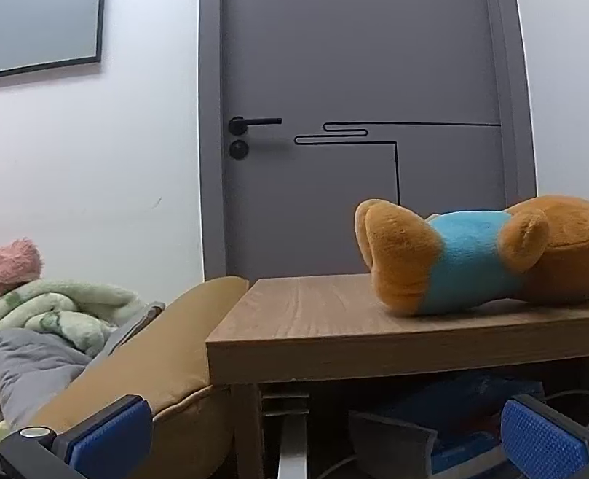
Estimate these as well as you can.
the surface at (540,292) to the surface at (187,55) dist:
1261 mm
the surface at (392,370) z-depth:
293 mm
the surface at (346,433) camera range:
437 mm
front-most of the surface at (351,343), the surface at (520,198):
The surface at (351,343)
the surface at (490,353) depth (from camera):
294 mm
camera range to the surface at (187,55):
1390 mm
